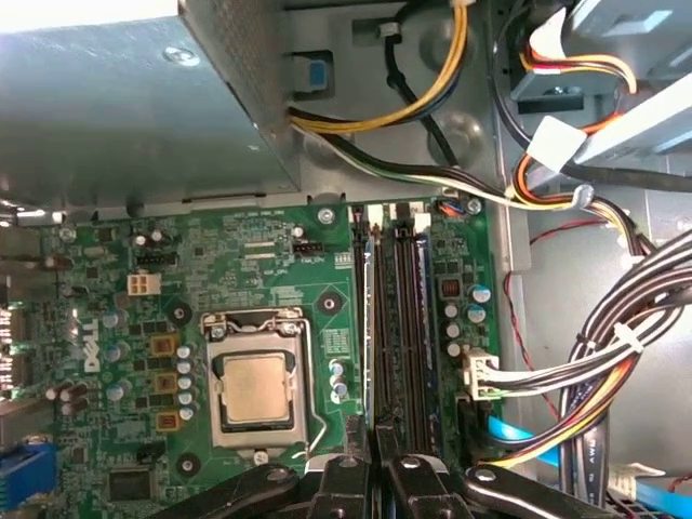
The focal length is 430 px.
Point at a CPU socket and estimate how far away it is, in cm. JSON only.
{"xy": [255, 346], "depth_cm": 20.8}
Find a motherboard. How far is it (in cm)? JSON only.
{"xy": [200, 346], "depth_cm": 21.0}
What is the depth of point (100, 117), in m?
0.11
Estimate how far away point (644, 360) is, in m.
0.23
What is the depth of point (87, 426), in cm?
21.3
